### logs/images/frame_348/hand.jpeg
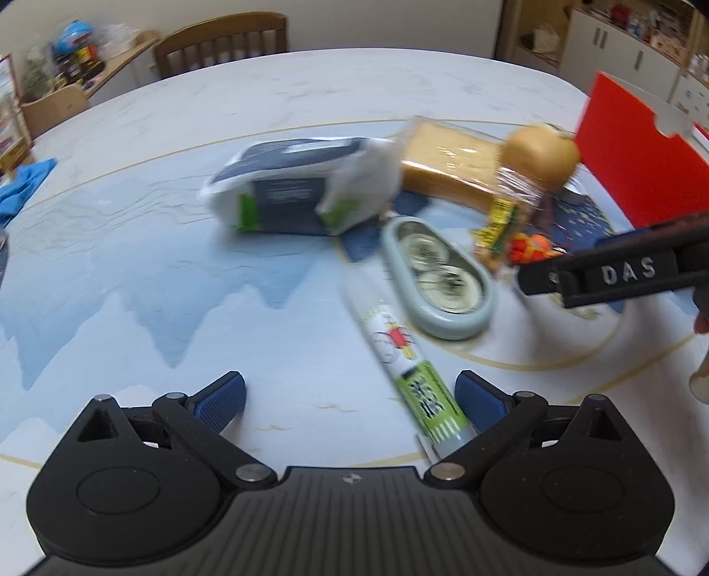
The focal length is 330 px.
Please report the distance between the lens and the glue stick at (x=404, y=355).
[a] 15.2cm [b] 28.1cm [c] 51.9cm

[a] 15.2cm

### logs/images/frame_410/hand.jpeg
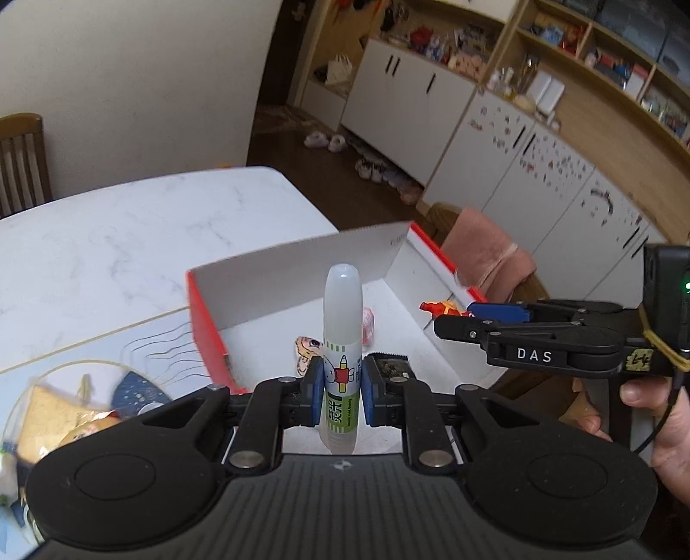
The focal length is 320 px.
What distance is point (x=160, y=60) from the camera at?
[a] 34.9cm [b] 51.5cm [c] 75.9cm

[c] 75.9cm

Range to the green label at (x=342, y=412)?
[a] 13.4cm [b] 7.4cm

[a] 13.4cm

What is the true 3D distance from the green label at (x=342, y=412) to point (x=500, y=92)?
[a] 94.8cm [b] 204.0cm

[b] 204.0cm

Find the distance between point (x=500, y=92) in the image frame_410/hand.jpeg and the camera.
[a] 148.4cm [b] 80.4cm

[a] 148.4cm

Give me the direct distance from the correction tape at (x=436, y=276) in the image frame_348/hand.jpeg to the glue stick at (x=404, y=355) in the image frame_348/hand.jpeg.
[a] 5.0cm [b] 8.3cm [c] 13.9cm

[a] 5.0cm

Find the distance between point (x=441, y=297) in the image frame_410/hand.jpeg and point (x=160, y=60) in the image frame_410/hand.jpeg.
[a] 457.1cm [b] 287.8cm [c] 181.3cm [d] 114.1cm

[d] 114.1cm

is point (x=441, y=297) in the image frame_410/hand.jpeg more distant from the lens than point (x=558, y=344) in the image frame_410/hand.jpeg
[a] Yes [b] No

[a] Yes

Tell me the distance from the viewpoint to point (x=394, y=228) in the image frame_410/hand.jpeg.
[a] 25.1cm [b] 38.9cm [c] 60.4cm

[b] 38.9cm

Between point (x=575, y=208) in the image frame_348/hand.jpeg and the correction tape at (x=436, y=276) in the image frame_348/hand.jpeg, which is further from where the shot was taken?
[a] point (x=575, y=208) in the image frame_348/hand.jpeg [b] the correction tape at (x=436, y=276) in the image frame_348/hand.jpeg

[a] point (x=575, y=208) in the image frame_348/hand.jpeg

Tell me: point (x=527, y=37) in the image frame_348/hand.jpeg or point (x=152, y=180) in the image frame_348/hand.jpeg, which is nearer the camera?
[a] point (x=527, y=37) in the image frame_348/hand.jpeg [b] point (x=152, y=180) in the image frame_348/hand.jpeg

[b] point (x=152, y=180) in the image frame_348/hand.jpeg

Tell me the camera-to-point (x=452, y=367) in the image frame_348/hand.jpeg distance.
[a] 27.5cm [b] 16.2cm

[b] 16.2cm

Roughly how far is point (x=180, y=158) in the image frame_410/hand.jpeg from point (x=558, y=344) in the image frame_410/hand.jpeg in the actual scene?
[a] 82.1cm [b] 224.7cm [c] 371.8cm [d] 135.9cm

[d] 135.9cm

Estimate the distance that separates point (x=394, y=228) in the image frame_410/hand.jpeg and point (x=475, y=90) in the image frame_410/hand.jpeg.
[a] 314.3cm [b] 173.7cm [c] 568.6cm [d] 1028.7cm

[b] 173.7cm

